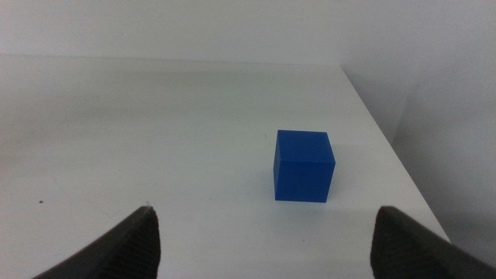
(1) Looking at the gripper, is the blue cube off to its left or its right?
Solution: right
